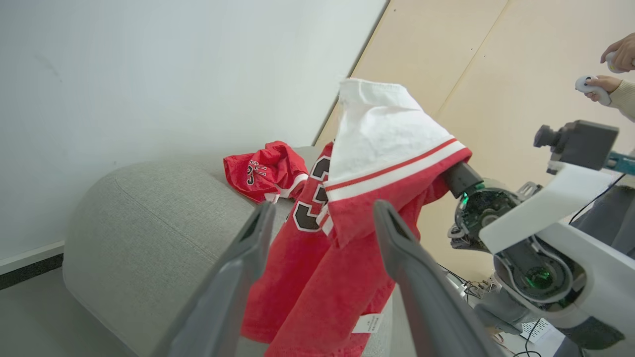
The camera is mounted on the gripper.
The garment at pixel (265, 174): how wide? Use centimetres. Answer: Best guess: 14.4 cm.
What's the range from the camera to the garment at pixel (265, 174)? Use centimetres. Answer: The camera is 45.3 cm from the garment at pixel (265, 174).
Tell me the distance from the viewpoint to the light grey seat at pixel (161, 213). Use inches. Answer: I'd estimate 14.0 in.
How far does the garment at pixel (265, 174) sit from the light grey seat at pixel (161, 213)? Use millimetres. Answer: 179 mm or so.
